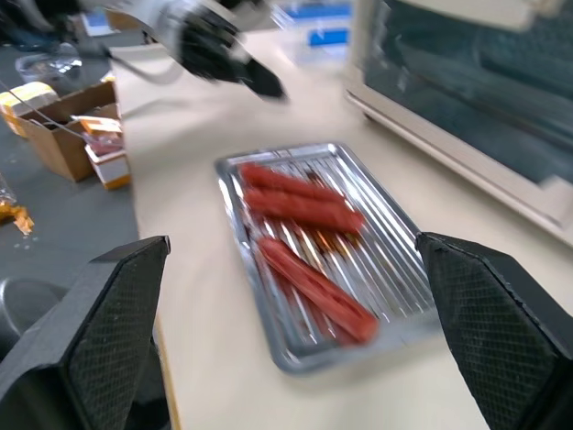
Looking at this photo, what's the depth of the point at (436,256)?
0.094 meters
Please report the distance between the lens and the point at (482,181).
0.316 meters
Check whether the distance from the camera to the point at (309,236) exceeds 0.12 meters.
yes
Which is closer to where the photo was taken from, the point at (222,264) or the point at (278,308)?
the point at (278,308)
